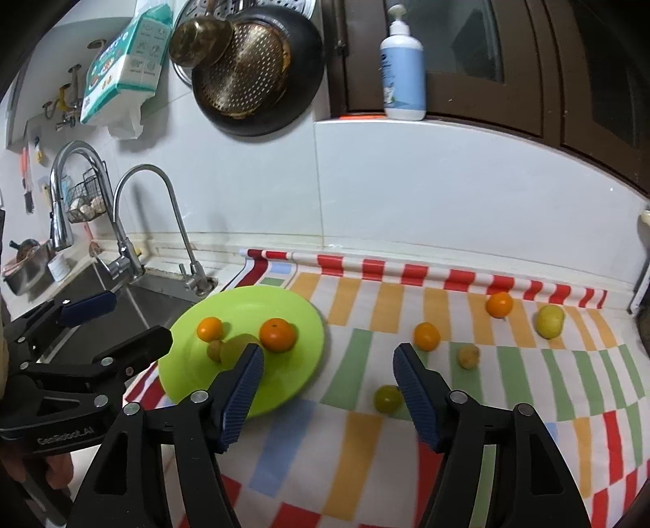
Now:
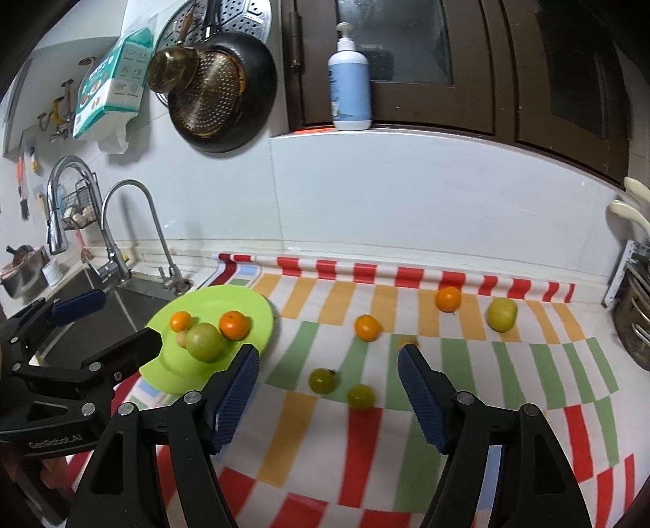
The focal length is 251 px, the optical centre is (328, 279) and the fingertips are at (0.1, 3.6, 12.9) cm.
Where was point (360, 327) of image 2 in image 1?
[421, 336]
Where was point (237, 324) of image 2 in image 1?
[282, 334]
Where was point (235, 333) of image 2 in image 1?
[279, 344]
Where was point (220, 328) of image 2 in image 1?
[261, 338]
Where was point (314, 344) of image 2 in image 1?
[371, 355]
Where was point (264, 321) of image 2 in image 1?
[310, 329]
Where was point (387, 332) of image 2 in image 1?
[444, 340]
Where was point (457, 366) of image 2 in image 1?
[514, 375]
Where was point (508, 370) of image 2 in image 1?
[557, 378]
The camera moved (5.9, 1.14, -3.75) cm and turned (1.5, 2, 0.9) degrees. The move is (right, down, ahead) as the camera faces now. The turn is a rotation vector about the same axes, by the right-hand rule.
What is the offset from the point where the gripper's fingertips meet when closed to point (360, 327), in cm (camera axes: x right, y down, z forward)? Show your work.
Same point in image 1: (421, 336)
Lens distortion: too large to triangulate
Depth ≈ 31.1 cm
Right of the camera ≈ 4.1 cm
Down from the camera ≈ 6.1 cm
From the fingertips = (right, down, depth) - fingertips = (4.1, 6.1, 31.1) - (0.1, 3.6, 12.9) = (4.0, 2.5, 18.2) cm
Between the fingers? no
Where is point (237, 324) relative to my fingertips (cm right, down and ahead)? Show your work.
Same point in image 1: (282, 334)
Lens distortion: too large to triangulate
Depth ≈ 31.0 cm
Right of the camera ≈ -11.9 cm
Down from the camera ≈ 5.8 cm
From the fingertips = (right, down, depth) - fingertips = (-11.9, 5.8, 31.0) - (0.1, 3.6, 12.9) = (-12.0, 2.2, 18.1) cm
Between the fingers? no
